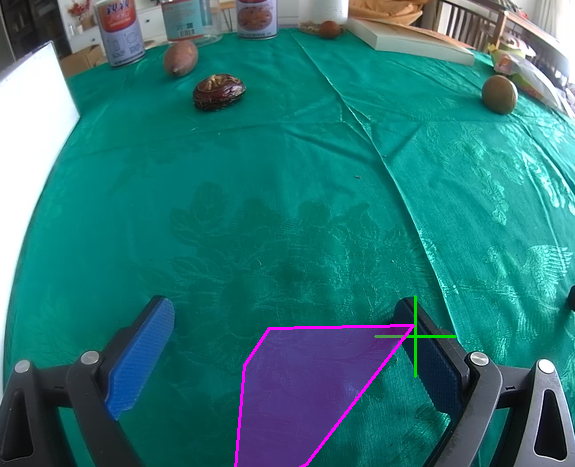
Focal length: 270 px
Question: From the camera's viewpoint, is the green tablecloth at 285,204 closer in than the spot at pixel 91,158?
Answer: Yep.

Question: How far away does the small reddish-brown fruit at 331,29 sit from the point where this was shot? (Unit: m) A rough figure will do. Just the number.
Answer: 0.33

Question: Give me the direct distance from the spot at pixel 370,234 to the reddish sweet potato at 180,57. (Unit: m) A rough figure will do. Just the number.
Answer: 0.26

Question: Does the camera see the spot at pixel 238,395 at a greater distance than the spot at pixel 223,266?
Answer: Nope.

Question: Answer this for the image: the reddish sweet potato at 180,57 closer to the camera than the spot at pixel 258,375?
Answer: Nope.

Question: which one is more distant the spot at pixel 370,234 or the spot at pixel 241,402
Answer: spot at pixel 370,234

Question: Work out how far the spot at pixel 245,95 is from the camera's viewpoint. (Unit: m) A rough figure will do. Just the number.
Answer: 0.22

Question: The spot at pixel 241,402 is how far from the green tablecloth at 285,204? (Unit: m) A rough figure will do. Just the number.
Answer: 0.10

